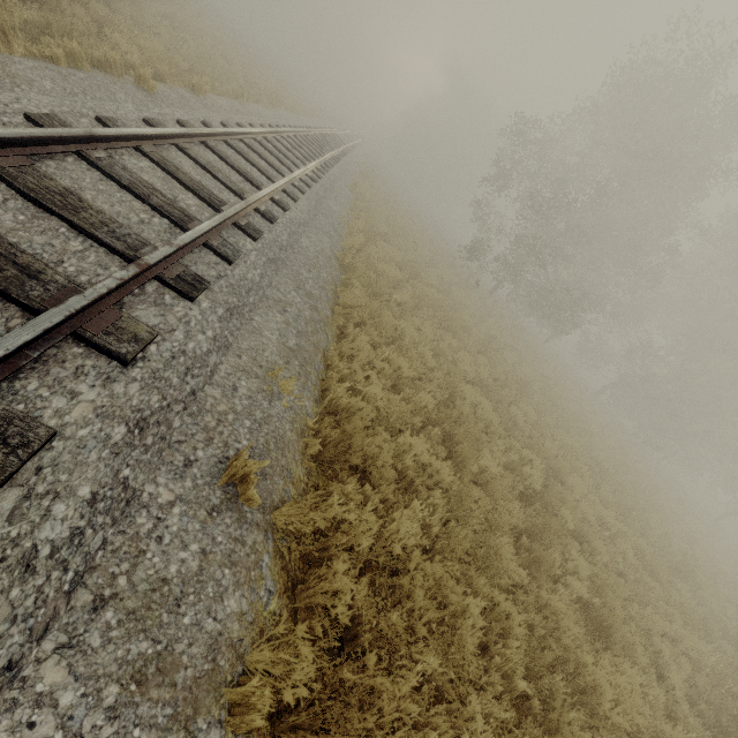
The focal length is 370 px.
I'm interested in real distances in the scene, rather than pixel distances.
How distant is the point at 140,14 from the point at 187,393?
15.1 meters

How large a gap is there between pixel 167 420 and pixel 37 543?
1127 millimetres

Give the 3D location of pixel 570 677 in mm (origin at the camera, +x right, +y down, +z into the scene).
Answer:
(2541, 3896, 4660)

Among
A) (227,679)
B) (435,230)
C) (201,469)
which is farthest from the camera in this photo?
(435,230)

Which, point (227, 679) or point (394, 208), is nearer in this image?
point (227, 679)

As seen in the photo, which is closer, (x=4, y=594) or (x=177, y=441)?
(x=4, y=594)

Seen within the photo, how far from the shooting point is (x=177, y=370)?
3.14 m

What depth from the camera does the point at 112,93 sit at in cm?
632

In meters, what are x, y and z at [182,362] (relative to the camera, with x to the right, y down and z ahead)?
(-1.64, -0.06, 3.24)

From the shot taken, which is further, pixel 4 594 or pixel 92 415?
pixel 92 415

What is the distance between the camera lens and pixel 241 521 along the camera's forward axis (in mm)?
2777

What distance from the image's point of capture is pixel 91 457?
2240 millimetres

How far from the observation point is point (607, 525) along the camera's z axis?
983cm

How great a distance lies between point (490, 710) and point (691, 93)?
28.1 metres

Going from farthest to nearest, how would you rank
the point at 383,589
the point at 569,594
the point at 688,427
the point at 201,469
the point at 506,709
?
the point at 688,427, the point at 569,594, the point at 506,709, the point at 383,589, the point at 201,469

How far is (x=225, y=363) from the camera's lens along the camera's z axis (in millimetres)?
3777

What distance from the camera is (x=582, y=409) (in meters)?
21.7

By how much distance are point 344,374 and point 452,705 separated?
4032mm

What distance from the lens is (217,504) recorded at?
108 inches

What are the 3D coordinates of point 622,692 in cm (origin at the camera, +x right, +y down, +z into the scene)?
(315, 403, 460)

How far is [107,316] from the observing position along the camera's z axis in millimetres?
2906
